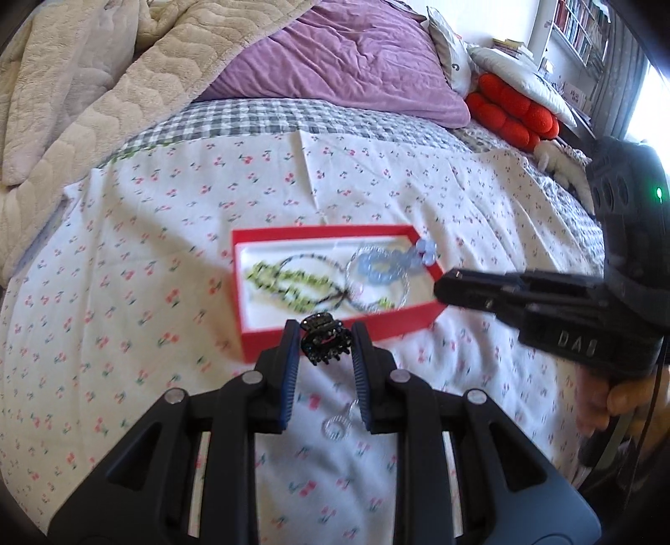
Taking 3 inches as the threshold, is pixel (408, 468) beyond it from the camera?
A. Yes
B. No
B
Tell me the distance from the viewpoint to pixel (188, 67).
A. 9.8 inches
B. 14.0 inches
B
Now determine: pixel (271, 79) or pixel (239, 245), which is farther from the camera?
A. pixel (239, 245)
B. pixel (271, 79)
B
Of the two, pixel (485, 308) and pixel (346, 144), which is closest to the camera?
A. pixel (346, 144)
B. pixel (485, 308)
B
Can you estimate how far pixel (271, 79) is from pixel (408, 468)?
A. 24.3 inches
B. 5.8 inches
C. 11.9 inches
A
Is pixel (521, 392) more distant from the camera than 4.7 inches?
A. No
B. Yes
B
